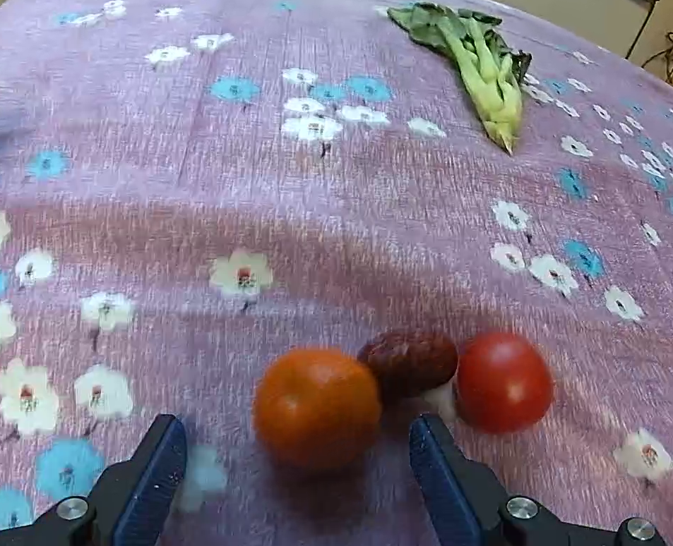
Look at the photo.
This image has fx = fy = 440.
Operator: At what distance from the camera does pixel (382, 293) appear?
Robot: 15.0 cm
Operator: i need the depth for pixel (280, 10)
Robot: 29.3 cm
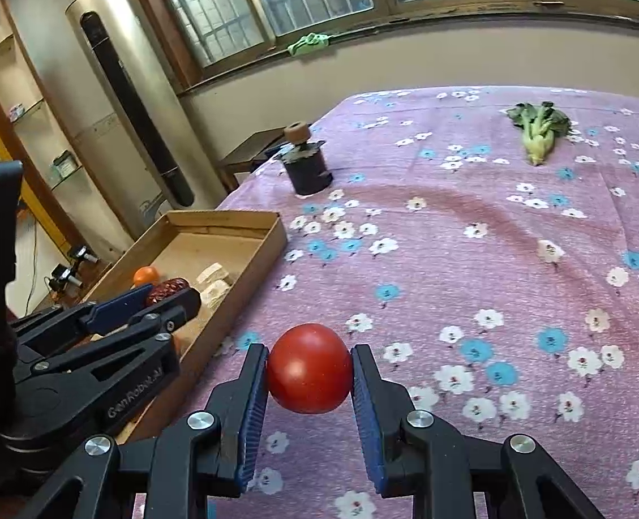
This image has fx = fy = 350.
Operator: At what distance from the camera does pixel (118, 108) appear?
Robot: 158.7 cm
Operator: i need the depth for pixel (121, 399)
Robot: 10.0 cm
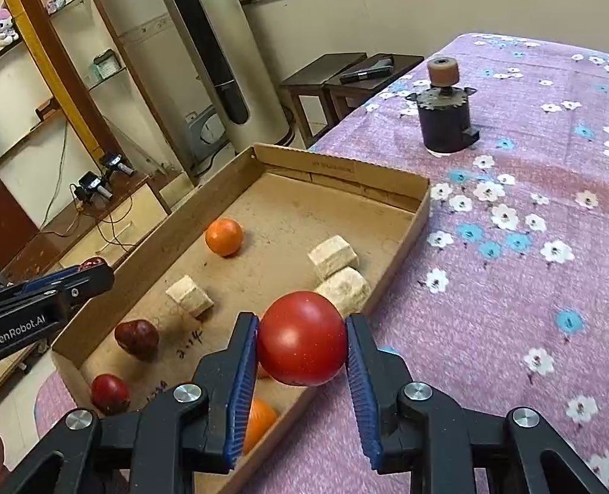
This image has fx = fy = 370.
Operator: At what distance from the camera does pixel (481, 408) appear?
Robot: 18.2 cm
Operator: i need the depth for pixel (197, 347)
Robot: 26.7 cm
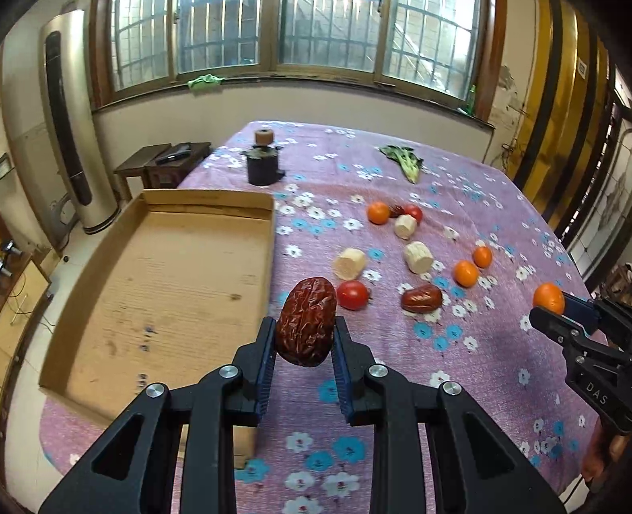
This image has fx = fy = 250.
Operator: At what distance from the camera does pixel (171, 375) appear?
Robot: 16.7 cm
Operator: i need the depth for pixel (191, 335)
Robot: 19.9 cm
